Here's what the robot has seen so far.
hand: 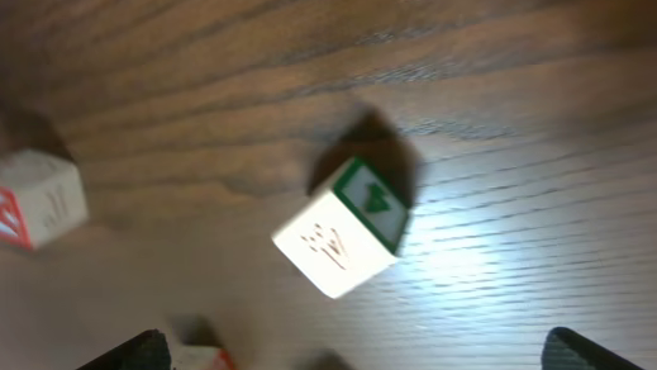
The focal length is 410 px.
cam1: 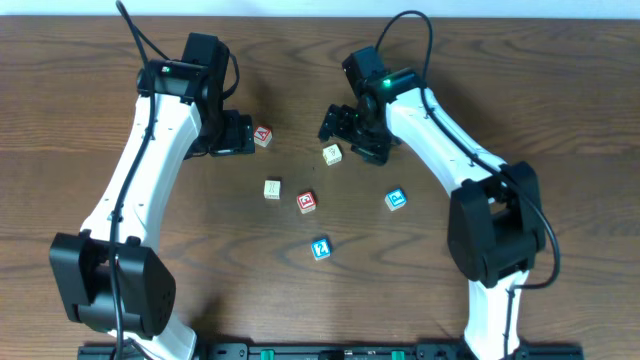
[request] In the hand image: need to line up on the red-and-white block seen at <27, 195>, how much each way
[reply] Shift it 137 mm left and 5 mm up.
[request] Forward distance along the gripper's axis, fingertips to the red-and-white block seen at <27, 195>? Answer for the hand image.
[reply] The red-and-white block seen at <27, 195> is 86 mm ahead.
